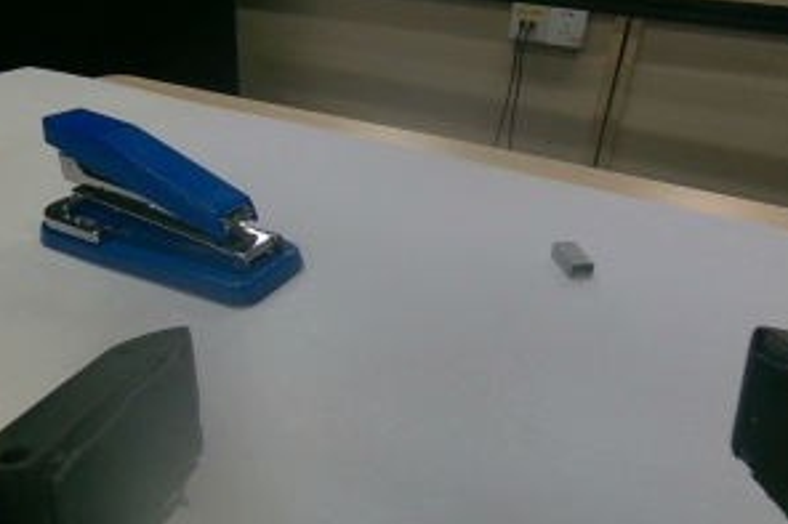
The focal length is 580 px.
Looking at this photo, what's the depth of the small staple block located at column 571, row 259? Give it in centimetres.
Looks like 29.4 centimetres.

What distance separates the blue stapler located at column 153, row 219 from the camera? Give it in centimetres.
Around 27.0 centimetres.

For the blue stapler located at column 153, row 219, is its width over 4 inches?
No.

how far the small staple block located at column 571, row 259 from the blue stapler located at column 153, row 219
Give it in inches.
Roughly 8.0 inches.

